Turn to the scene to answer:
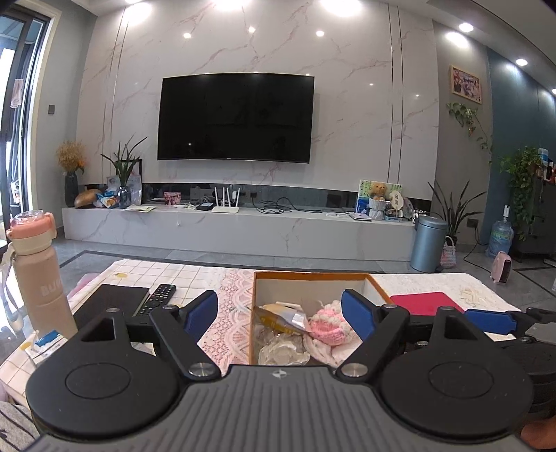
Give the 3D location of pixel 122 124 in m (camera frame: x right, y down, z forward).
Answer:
(-1.337, -0.925, 1.790)

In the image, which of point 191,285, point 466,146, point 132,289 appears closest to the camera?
point 132,289

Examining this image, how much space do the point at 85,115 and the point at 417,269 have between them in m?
3.161

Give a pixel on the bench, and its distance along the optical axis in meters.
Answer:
(195, 275), 0.634 meters

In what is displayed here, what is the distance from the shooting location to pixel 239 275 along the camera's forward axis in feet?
2.143

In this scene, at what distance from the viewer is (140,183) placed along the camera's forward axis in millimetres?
1910

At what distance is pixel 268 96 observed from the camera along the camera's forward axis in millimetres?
1683

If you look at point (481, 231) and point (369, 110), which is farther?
point (481, 231)

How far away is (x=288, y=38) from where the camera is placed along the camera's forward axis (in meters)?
1.631

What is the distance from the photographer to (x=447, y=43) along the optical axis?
1.564 m

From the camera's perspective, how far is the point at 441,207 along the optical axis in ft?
6.591

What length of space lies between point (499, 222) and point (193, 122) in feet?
9.829

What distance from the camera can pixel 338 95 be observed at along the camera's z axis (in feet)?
5.802

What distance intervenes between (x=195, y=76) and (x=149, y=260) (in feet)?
4.570

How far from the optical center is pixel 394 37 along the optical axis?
1591 mm

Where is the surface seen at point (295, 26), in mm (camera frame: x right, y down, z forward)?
(146, -1654, 1597)

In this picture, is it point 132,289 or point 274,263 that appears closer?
point 132,289

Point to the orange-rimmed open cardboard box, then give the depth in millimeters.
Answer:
(315, 276), 435 millimeters

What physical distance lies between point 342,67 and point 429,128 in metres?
0.900
